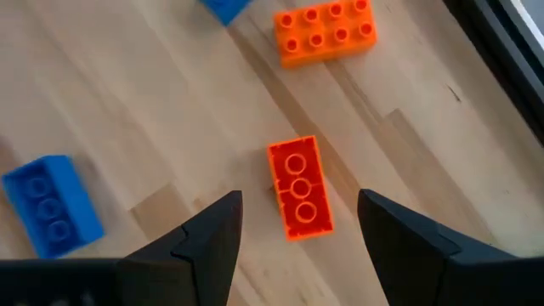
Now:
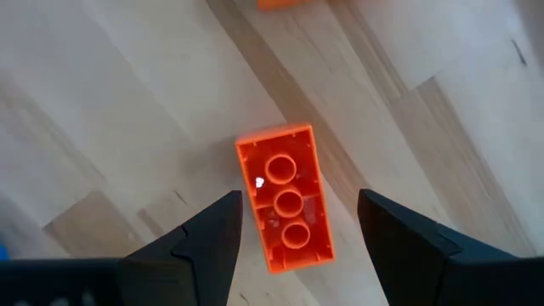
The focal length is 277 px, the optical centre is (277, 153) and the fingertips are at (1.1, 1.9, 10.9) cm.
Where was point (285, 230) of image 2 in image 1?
[298, 208]
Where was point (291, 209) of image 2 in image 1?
[302, 192]
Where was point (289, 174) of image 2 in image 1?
[300, 168]
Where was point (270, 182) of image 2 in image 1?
[288, 173]
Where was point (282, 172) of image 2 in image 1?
[296, 166]
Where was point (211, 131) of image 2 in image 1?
[248, 143]
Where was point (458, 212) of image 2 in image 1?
[429, 205]
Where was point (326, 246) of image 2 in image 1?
[327, 221]
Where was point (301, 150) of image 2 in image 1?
[308, 152]
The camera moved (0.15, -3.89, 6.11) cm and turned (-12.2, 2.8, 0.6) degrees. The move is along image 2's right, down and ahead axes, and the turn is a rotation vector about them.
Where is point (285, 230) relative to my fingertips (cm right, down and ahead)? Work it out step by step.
In image 1: (298, 208)
Lens distortion: small
With the camera's turn undone = (298, 208) rotated by (12.2, -2.8, -0.6) degrees = (284, 148)
Shift in y = 148 - 230 = -82 px
Pixels from centre = 148 - 153 = -5 px
Depth = (focal length × move down - pixels from centre × move ahead) / shift = (277 × (-3.89) - (-5) × 6.11) / (-82) = (-1077.53 - (-30.55)) / (-82) = -1046.98 / (-82) = 12.8 cm
Right of the camera = (x - centre x) × depth / focal length = (285 - 277) × 12.8 / 277 = 0.4 cm
Down from the camera = (y - centre y) × depth / focal length = (230 - 153) × 12.8 / 277 = 3.6 cm
Offset = (right, down, depth) - fingertips = (0.4, 3.6, 12.8) - (1.1, 1.9, 10.9) = (-0.7, 1.7, 1.9) cm
Would the fingertips close on that exact spot? no
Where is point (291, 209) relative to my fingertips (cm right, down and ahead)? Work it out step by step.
In image 1: (302, 192)
Lens distortion: small
With the camera's turn undone = (302, 192) rotated by (12.2, -2.8, -0.6) degrees = (288, 132)
Shift in y = 132 - 209 = -77 px
Pixels from centre = 132 - 153 = -21 px
Depth = (focal length × move down - pixels from centre × move ahead) / shift = (277 × (-3.89) - (-21) × 6.11) / (-77) = (-1077.53 - (-128.31)) / (-77) = -949.22 / (-77) = 12.3 cm
Right of the camera = (x - centre x) × depth / focal length = (291 - 277) × 12.3 / 277 = 0.6 cm
Down from the camera = (y - centre y) × depth / focal length = (209 - 153) × 12.3 / 277 = 2.5 cm
Offset = (right, down, depth) - fingertips = (0.6, 2.5, 12.3) - (1.1, 1.9, 10.9) = (-0.5, 0.6, 1.4) cm
Would the fingertips close on that exact spot? maybe
